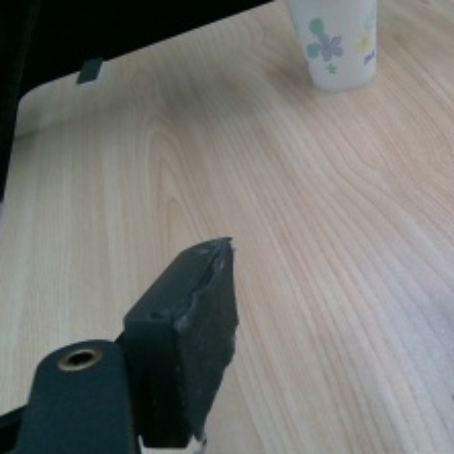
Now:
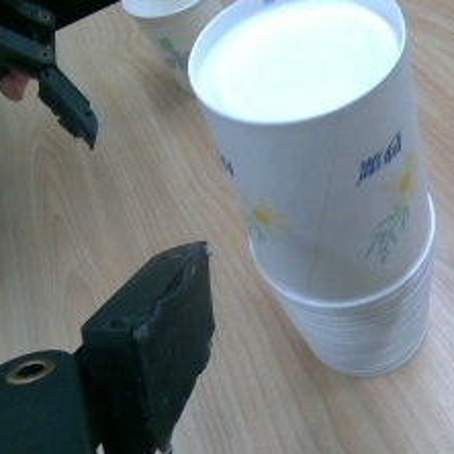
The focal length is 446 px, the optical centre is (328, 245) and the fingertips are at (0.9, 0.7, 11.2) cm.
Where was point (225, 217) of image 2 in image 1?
[373, 211]
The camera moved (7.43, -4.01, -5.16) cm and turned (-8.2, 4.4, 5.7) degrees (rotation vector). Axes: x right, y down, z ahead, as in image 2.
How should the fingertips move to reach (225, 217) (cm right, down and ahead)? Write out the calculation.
In image 1: (373, 211)
Lens distortion: small
With the camera's turn undone = (373, 211) rotated by (8.2, -4.4, -5.7) degrees = (332, 143)
Disparity in x = 332 - 225 = 107 px
Pixels from centre = 332 - 328 = 4 px
Depth = (focal length * move right - pixels from centre * move ahead) / disparity = (446 * 7.43 - 4 * (-5.16)) / 107 = (3313.78 - (-20.64)) / 107 = 3334.42 / 107 = 31.2 cm
Right of the camera = (x - centre x) * depth / focal length = (225 - 328) * 31.2 / 446 = -7.2 cm
Down from the camera = (y - centre y) * depth / focal length = (217 - 245) * 31.2 / 446 = -2.0 cm
Offset = (right, down, depth) - fingertips = (-7.2, -2.0, 31.2) - (0.9, 0.7, 11.2) = (-8.1, -2.7, 20.0) cm
Is that point where the fingertips would close? no
